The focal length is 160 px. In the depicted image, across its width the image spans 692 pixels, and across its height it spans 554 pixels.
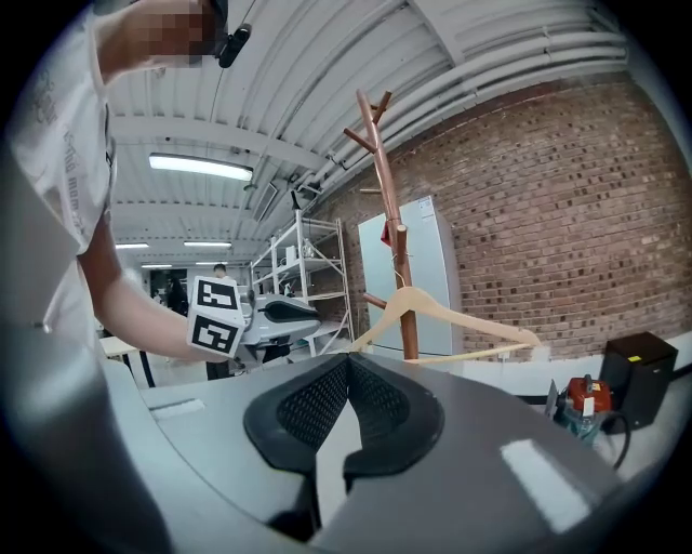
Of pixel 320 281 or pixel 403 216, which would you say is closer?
pixel 403 216

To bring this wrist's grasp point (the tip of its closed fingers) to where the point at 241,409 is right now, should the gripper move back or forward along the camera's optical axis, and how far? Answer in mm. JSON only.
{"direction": "back", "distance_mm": 55}

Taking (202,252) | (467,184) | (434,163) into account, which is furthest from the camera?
(202,252)

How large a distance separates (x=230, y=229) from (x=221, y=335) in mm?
4737

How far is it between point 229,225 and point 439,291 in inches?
177.23

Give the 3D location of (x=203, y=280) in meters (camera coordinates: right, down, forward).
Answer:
(-0.192, 0.013, 0.176)

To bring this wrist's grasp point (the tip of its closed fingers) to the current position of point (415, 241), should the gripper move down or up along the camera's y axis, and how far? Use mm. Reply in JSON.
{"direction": "up", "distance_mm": 209}

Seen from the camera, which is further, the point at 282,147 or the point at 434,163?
the point at 282,147

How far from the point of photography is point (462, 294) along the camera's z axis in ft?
3.78

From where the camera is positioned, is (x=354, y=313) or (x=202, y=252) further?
(x=202, y=252)

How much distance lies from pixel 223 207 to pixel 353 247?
2.87 m

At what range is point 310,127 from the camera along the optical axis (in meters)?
1.49

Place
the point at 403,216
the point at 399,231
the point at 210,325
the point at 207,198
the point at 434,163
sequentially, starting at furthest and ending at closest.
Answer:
the point at 207,198
the point at 434,163
the point at 403,216
the point at 399,231
the point at 210,325

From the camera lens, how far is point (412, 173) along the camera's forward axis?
1.41 m

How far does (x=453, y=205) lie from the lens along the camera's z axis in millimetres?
1167

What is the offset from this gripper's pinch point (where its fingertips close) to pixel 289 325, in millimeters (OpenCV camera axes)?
(-82, 29, 126)

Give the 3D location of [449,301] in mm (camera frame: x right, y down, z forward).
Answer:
(495, 149, 720)

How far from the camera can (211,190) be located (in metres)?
2.15

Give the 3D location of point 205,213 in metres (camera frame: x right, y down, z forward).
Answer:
(-2.803, -1.131, 2.521)

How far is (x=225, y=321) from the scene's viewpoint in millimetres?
155

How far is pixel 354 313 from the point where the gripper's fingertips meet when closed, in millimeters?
1977

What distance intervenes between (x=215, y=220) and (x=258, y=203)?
1.55 m

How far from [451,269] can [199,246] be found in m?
5.47

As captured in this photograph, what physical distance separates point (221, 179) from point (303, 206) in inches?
56.70

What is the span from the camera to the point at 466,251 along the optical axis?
1.12 m

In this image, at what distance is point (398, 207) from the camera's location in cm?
33.9

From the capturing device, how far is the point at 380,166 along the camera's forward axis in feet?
1.14
